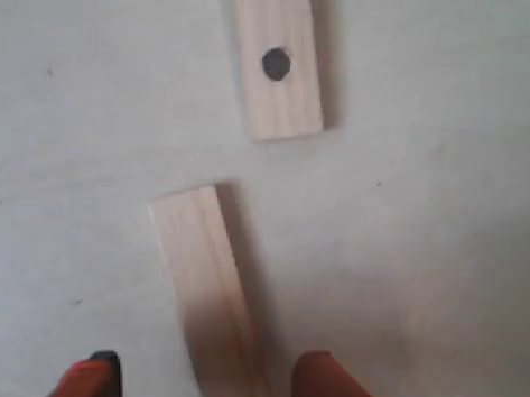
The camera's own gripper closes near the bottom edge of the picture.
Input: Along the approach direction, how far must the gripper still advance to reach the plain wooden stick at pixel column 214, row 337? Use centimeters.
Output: approximately 2.2 cm
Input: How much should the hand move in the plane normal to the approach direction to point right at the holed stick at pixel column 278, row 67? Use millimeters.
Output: 15 mm right and 65 mm up
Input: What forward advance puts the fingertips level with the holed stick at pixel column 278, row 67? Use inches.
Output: approximately 1.4 in
